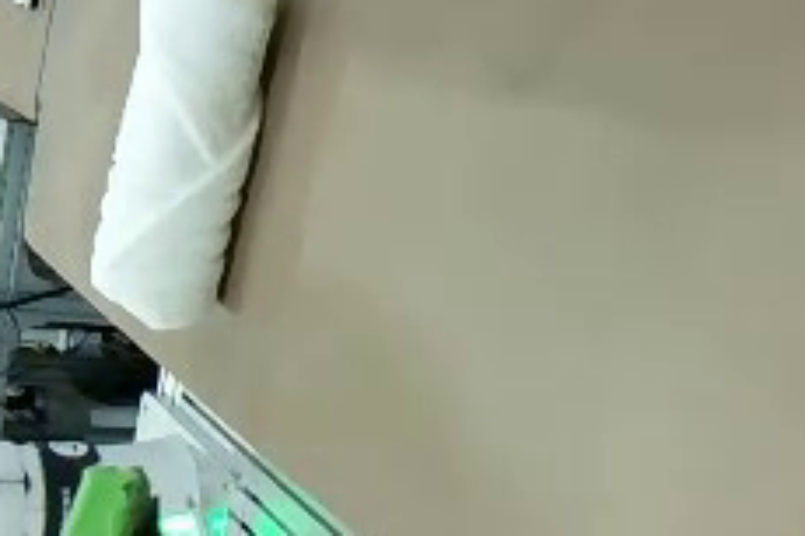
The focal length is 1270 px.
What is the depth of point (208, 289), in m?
0.757
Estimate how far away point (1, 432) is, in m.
2.104
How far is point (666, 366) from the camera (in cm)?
44.5
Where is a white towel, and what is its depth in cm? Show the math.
Location: (187, 138)
Edge pixels: (117, 131), (254, 158)
Size in pixels = sqrt((254 - 117)**2 + (158 - 131)**2) = 140 px
Physical size ~ 8.5 cm
Depth = focal length * physical size / size in pixels = 1270 * 8.5 / 140 = 77.1 cm
